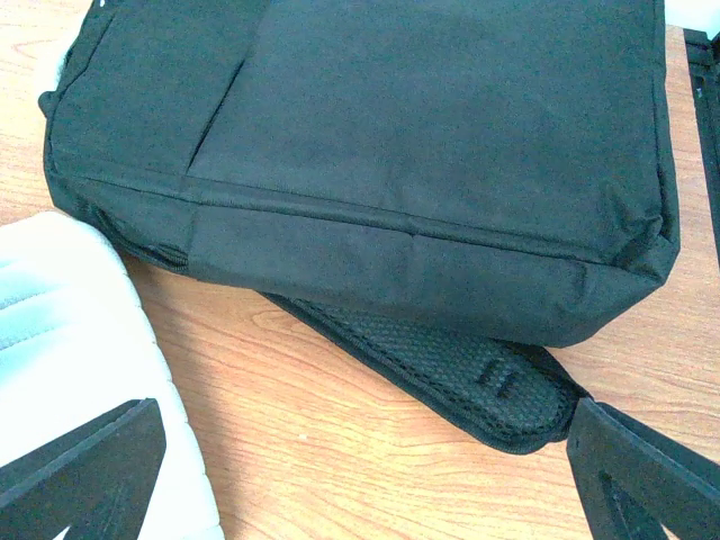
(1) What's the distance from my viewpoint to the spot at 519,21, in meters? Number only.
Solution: 0.299
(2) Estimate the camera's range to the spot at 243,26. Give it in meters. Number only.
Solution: 0.308
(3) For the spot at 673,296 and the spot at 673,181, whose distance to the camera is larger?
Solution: spot at 673,296
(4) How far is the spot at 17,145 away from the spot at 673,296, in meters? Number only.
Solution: 0.496
